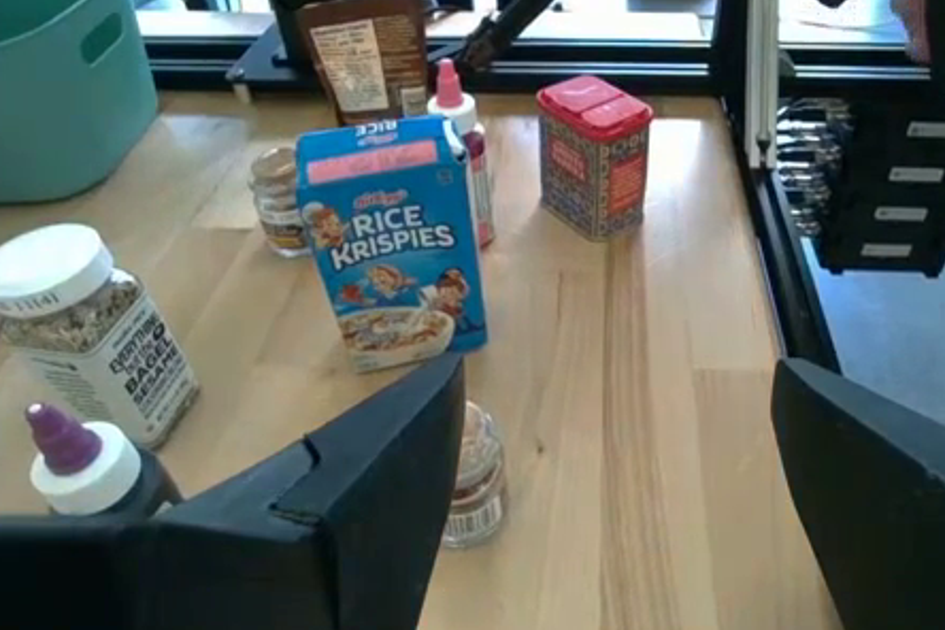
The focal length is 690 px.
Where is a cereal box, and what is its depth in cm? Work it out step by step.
Pixel: (384, 196)
Edges: (313, 253), (473, 233)
Size in the image = √((473 − 313)² + (253 − 233)²) = 161 px
Actual size ≈ 7.3 cm
Depth = focal length × actual size / size in the image = 690 × 7.3 / 161 = 31.3 cm
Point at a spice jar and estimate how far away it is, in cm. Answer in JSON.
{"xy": [81, 322], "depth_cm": 28.1}
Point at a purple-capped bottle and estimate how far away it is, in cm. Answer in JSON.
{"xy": [101, 475], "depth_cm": 21.8}
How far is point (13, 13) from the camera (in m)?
0.566
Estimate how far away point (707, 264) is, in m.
0.432
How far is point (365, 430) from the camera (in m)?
0.077
